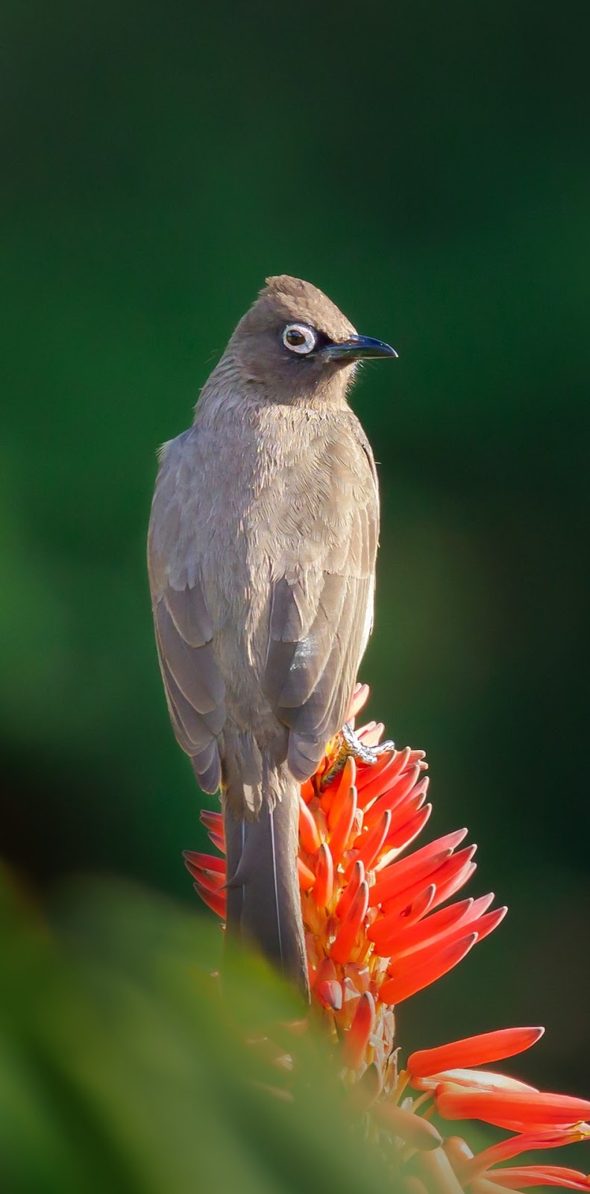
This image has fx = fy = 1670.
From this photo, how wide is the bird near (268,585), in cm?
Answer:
Around 5.6 centimetres.
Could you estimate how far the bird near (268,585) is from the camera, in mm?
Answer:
Around 427 millimetres.
